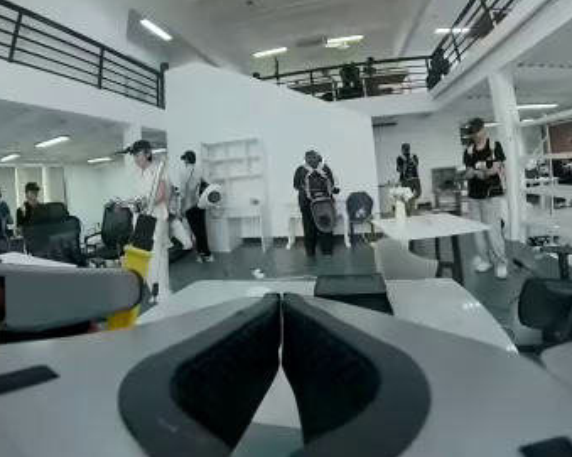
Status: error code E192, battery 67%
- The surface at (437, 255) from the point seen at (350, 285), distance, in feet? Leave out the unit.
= 5.1
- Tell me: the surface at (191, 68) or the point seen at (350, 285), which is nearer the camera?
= point seen at (350, 285)
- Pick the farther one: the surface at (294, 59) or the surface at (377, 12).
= surface at (294, 59)
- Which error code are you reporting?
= I'm reporting error code E192.
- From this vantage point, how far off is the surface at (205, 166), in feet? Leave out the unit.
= 14.4
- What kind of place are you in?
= I'm indoors in a large workspace that looks like an open office or lab.
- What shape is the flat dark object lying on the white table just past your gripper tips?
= It looks roughly rectangular.
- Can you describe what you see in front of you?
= I see a bright, open room with white walls and an upper level with dark railings. Several people are standing around, some of them wearing dark caps, among white tables, shelves and office chairs. My two dark gripper fingers are in the foreground, with a white table just beyond them.
